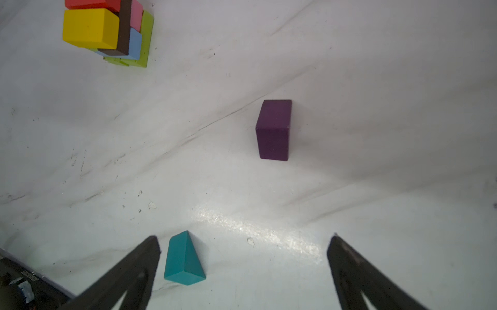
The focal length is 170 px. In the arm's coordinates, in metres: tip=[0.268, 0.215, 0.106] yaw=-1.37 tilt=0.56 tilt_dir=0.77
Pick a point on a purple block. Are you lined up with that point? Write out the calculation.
Purple block: pixel (275, 115)
Where the gripper would land: (269, 197)
Offset right in the picture ≈ 0.010 m
Offset up in the picture ≈ 0.078 m
Picture right, in the arm's axes = (cos(yaw), sin(yaw)) = (cos(-1.37), sin(-1.37)) = (0.199, -0.980)
Picture up, in the arm's axes = (-sin(yaw), cos(yaw)) = (0.980, 0.199)
Move = offset right × picture right + offset up × picture up = 0.010 × (0.199, -0.980) + 0.078 × (0.980, 0.199) = (0.078, 0.006) m
Target = tip + move = (0.268, 0.215) + (0.078, 0.006) = (0.346, 0.221) m
Length of the move = √(0.078² + 0.006²) = 0.078 m
Lined up (within 0.02 m)? 0.078 ≥ 0.02, so no
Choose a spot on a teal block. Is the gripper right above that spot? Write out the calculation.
Teal block: pixel (183, 271)
Where the gripper would land: (269, 197)
Offset right in the picture ≈ -0.087 m
Offset up in the picture ≈ -0.075 m
Picture right, in the arm's axes = (cos(yaw), sin(yaw)) = (cos(-1.37), sin(-1.37)) = (0.199, -0.980)
Picture up, in the arm's axes = (-sin(yaw), cos(yaw)) = (0.980, 0.199)
Move = offset right × picture right + offset up × picture up = -0.087 × (0.199, -0.980) + (-0.075) × (0.980, 0.199) = (-0.091, 0.070) m
Target = tip + move = (0.268, 0.215) + (-0.091, 0.070) = (0.177, 0.285) m
Length of the move = √((-0.091)² + 0.070²) = 0.115 m
Lined up (within 0.02 m)? 0.115 ≥ 0.02, so no
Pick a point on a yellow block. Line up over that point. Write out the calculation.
Yellow block: pixel (90, 30)
Where the gripper would land: (269, 197)
Offset right in the picture ≈ -0.168 m
Offset up in the picture ≈ 0.161 m
Picture right, in the arm's axes = (cos(yaw), sin(yaw)) = (cos(-1.37), sin(-1.37)) = (0.199, -0.980)
Picture up, in the arm's axes = (-sin(yaw), cos(yaw)) = (0.980, 0.199)
Move = offset right × picture right + offset up × picture up = -0.168 × (0.199, -0.980) + 0.161 × (0.980, 0.199) = (0.124, 0.197) m
Target = tip + move = (0.268, 0.215) + (0.124, 0.197) = (0.392, 0.412) m
Length of the move = √(0.124² + 0.197²) = 0.233 m
Lined up before moving (within 0.02 m)? 0.233 ≥ 0.02, so no
